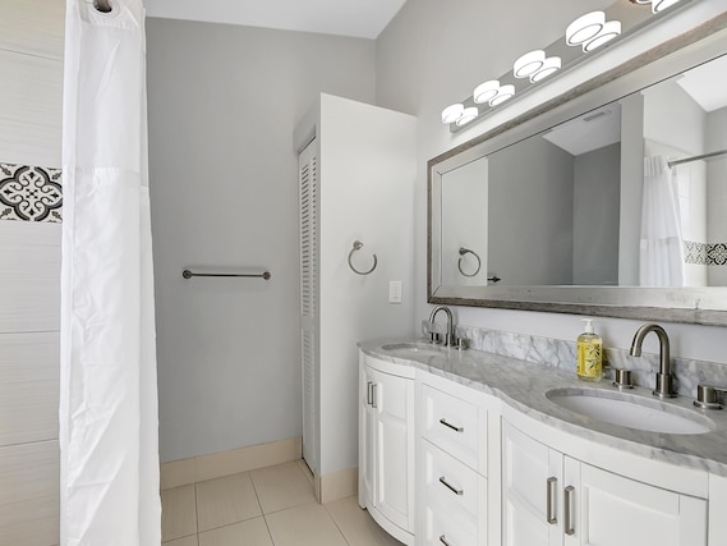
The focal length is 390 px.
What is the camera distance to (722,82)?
96 cm

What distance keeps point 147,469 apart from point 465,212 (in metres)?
1.62

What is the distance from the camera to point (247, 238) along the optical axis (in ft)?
8.05

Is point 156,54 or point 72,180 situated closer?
point 72,180

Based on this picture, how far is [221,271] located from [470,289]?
4.88 feet

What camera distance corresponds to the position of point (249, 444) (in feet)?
8.05

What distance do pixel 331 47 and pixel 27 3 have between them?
1.74m

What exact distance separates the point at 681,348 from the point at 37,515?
2009 millimetres

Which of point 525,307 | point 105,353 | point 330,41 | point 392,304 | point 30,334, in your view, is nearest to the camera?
point 105,353

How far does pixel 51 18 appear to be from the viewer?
1.29 meters

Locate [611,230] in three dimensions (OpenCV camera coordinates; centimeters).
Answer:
(82, -14, 124)

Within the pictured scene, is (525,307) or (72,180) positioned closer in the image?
(72,180)

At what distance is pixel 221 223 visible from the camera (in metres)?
2.40

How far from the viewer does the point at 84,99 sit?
1055 mm

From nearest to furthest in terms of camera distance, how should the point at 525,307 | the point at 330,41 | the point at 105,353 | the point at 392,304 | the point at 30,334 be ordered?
the point at 105,353, the point at 30,334, the point at 525,307, the point at 392,304, the point at 330,41

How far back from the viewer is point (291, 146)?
100 inches

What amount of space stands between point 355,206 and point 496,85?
2.93 feet

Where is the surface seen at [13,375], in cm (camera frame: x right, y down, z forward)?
(-109, 32, 124)

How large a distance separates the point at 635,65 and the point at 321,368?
5.89 ft

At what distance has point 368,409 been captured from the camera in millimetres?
1822

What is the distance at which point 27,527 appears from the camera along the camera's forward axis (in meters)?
1.26

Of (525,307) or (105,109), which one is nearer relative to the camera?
(105,109)

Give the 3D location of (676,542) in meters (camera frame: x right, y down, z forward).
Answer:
(0.58, 0.50, 0.70)
